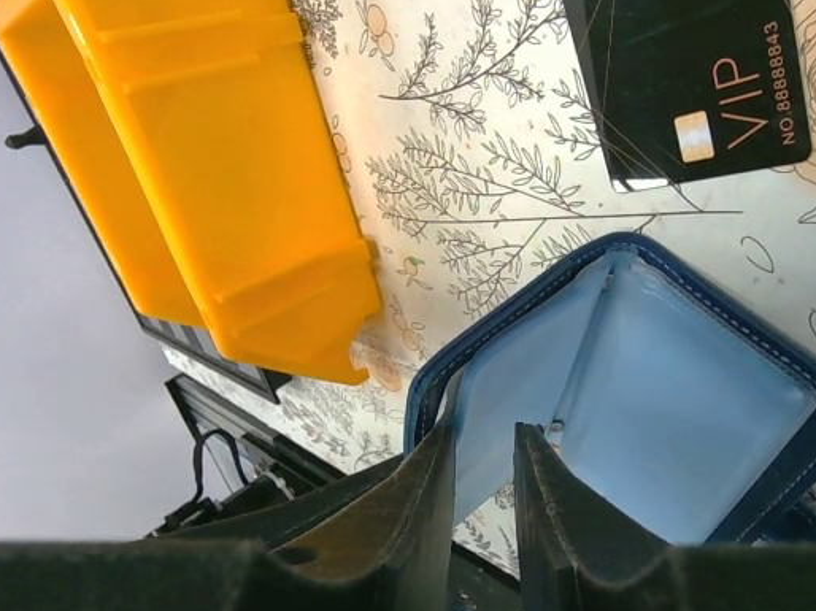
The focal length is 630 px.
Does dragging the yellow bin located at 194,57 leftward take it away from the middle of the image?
yes
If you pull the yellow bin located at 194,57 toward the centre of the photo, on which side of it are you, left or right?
right
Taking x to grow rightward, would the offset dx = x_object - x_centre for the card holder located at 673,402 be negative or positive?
positive
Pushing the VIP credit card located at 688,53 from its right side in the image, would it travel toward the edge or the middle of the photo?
the middle
